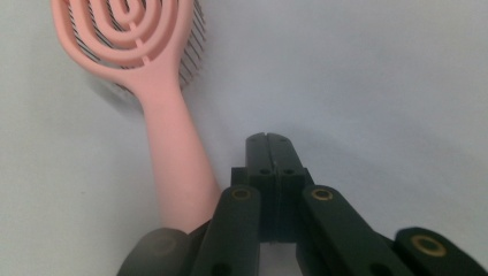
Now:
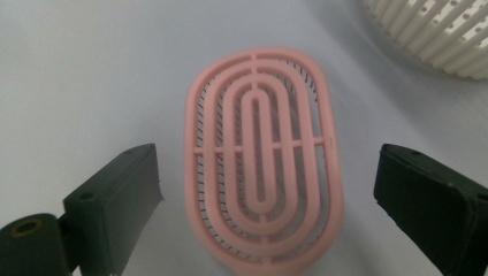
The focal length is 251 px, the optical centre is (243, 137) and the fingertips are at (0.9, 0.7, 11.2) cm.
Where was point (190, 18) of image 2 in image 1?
out of view
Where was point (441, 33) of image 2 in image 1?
out of view
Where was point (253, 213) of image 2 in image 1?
[123, 24]
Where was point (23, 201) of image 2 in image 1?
out of view
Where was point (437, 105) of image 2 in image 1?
out of view
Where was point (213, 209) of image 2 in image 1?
[88, 36]
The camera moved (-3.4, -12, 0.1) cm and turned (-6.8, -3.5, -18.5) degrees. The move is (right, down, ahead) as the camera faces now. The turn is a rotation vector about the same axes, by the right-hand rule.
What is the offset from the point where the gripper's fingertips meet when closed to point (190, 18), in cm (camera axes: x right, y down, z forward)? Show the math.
Same point in image 1: out of view, so can't triangulate
Depth ≈ 18.4 cm
Right of the camera = (x - centre x) * depth / focal length = (190 - 243) * 18.4 / 251 = -3.9 cm
Down from the camera = (y - centre y) * depth / focal length = (18 - 137) * 18.4 / 251 = -8.7 cm
Offset = (right, down, depth) - fingertips = (-3.9, -8.7, 18.4) - (0.9, 0.7, 11.2) = (-4.8, -9.4, 7.2) cm
If I closed now, would that point be between the fingertips? no
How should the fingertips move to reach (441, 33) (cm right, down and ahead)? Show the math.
Same point in image 1: out of view, so can't triangulate
Depth ≈ 12.8 cm
Right of the camera = (x - centre x) * depth / focal length = (441 - 243) * 12.8 / 251 = 10.1 cm
Down from the camera = (y - centre y) * depth / focal length = (33 - 137) * 12.8 / 251 = -5.3 cm
Offset = (right, down, depth) - fingertips = (10.1, -5.3, 12.8) - (0.9, 0.7, 11.2) = (9.2, -6.0, 1.6) cm
If I closed now, would that point be between the fingertips? no
